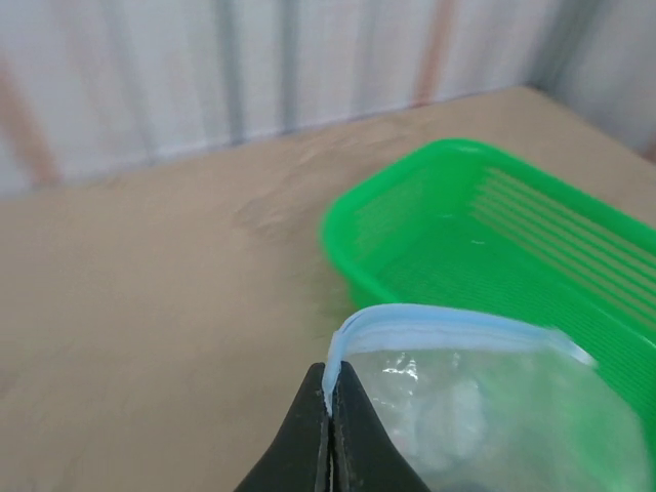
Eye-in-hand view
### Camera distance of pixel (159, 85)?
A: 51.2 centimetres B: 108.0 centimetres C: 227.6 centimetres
A

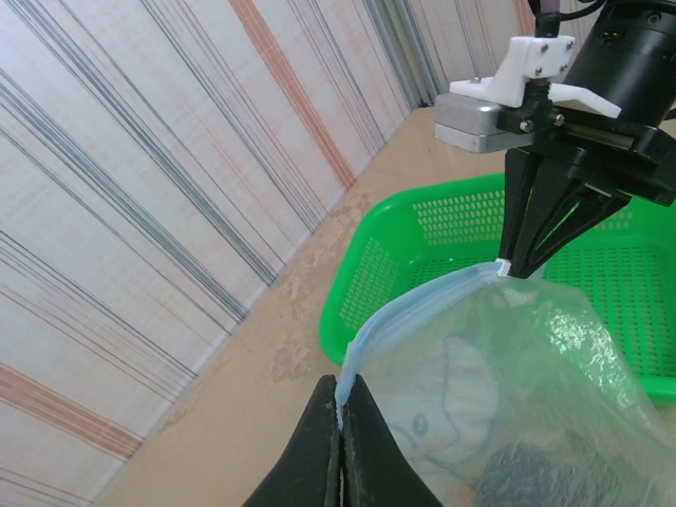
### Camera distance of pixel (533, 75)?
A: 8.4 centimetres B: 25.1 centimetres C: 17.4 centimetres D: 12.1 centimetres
C

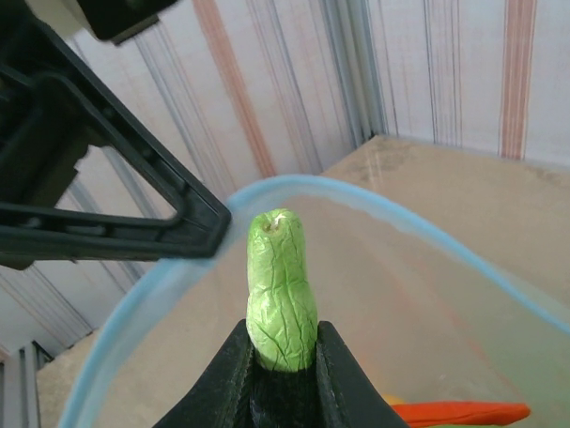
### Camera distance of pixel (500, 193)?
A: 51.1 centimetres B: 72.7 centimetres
A

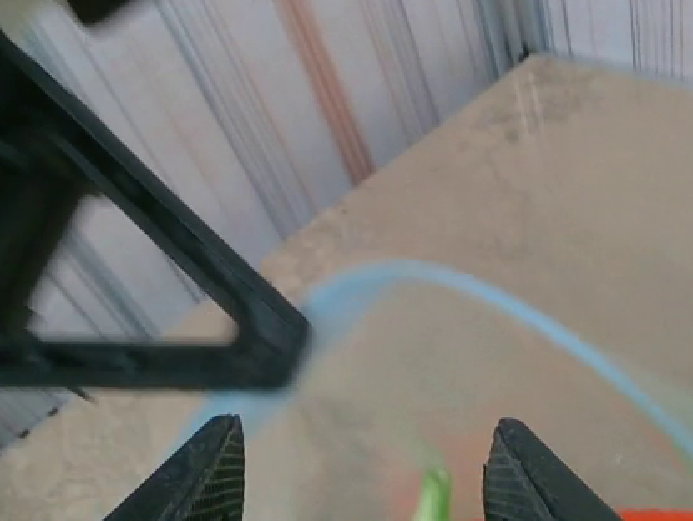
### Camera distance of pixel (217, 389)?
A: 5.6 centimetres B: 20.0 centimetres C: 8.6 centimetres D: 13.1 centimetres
D

